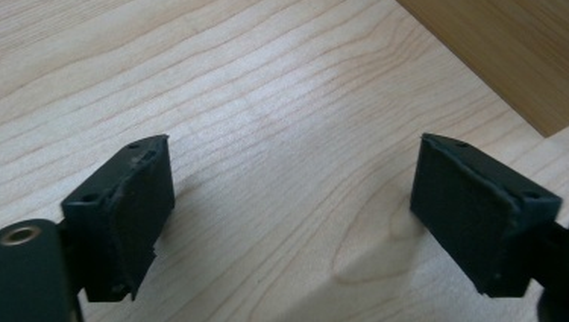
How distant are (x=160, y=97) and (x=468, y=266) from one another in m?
0.104

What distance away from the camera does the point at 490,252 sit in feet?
0.222

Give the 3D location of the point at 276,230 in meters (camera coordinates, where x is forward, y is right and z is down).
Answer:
(0.098, -0.002, 0.021)

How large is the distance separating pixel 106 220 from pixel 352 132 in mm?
79

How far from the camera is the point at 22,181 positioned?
100 mm

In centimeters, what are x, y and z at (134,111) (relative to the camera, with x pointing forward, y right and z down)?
(11.1, -5.2, -1.7)

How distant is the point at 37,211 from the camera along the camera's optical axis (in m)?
0.097

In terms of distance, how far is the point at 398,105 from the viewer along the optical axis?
4.61 inches

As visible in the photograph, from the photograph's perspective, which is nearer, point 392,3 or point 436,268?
point 436,268

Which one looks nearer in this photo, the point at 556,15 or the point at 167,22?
the point at 556,15

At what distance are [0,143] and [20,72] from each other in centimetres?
2.9

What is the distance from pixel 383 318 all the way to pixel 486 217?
41mm

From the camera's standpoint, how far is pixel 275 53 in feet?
0.405

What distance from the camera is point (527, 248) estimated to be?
6.5cm

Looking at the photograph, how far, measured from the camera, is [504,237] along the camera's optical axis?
6.4 centimetres

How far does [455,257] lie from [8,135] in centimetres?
13.9

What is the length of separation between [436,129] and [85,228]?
10.6cm

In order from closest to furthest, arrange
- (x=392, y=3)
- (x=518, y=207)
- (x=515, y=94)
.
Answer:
(x=518, y=207)
(x=515, y=94)
(x=392, y=3)

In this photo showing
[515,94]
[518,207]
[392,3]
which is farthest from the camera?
[392,3]

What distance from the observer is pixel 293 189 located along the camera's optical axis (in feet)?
0.339

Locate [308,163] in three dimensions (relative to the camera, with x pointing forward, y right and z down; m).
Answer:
(0.107, 0.008, 0.001)

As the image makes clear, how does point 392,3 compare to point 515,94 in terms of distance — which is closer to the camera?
point 515,94

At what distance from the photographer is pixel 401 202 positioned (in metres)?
0.103
